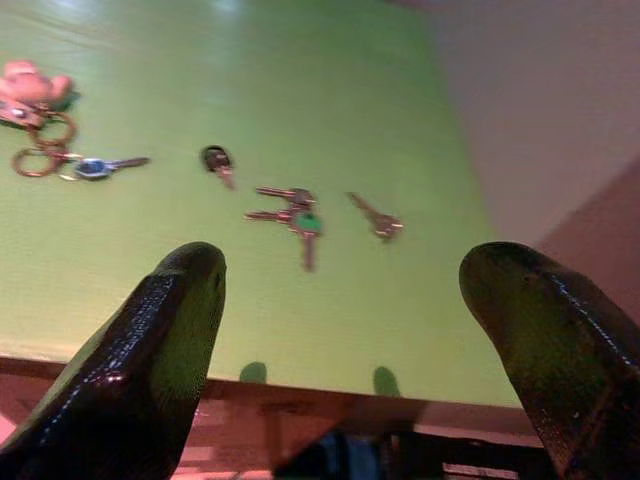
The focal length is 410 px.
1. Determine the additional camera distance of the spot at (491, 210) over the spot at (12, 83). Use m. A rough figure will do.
0.11 metres
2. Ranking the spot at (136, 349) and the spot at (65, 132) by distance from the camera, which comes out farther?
the spot at (65, 132)
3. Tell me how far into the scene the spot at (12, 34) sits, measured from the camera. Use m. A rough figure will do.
0.33 metres
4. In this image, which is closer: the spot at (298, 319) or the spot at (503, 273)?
the spot at (503, 273)
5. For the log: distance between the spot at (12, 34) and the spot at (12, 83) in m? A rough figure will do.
0.10 metres
